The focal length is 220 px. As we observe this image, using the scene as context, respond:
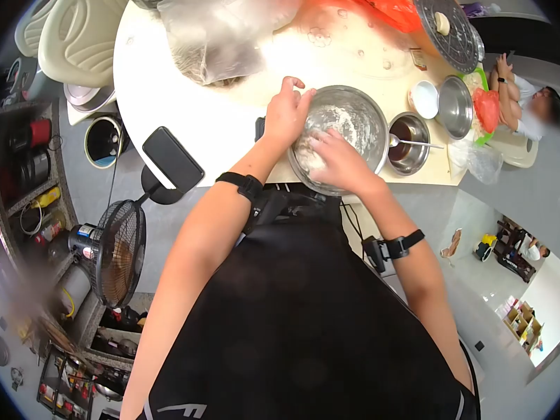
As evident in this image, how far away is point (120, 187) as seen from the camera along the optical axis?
1.18 meters

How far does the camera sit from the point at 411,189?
1.50 m

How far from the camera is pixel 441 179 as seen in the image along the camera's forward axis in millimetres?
633

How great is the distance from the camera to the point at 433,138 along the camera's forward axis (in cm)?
54.3

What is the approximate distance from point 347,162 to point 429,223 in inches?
73.88

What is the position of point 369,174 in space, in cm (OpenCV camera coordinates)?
(16.2, -6.5, 36.2)

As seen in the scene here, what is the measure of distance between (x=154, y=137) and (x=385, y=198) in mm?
508

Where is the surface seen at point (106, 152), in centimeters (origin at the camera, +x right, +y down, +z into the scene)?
(-101.3, -34.4, 91.9)

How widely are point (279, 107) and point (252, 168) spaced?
0.13m

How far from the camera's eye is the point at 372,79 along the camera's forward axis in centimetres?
45.8

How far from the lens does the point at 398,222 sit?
1.105 feet

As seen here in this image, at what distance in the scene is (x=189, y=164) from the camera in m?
0.46

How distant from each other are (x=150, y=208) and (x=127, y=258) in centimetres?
91.4

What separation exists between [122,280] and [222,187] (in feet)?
1.33

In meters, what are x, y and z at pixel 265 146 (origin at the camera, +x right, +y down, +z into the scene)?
(-0.023, -0.103, 0.339)

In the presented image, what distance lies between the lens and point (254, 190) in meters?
0.31

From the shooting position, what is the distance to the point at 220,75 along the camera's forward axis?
292 mm
